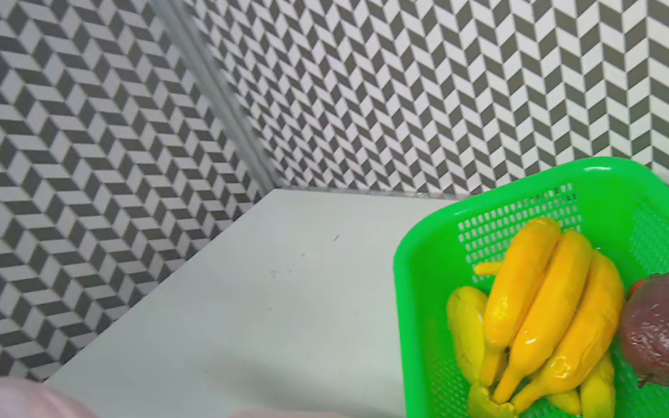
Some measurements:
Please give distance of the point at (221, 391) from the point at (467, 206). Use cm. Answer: 33.2 centimeters
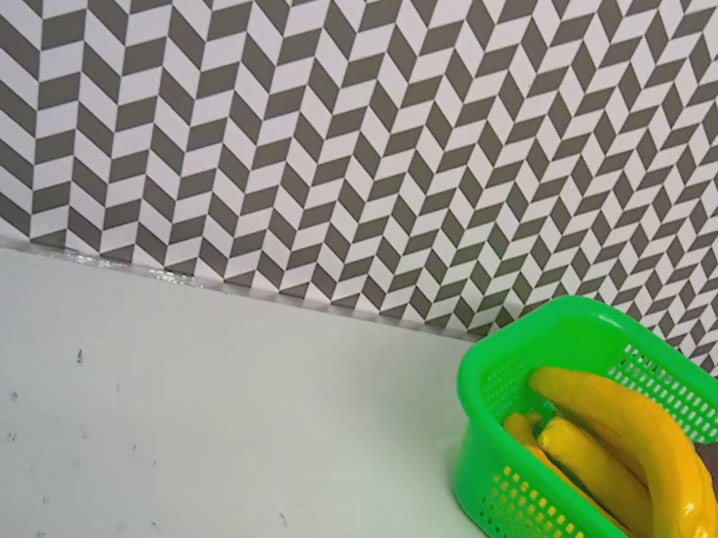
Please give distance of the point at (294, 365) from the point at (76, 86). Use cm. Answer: 24.9 centimeters
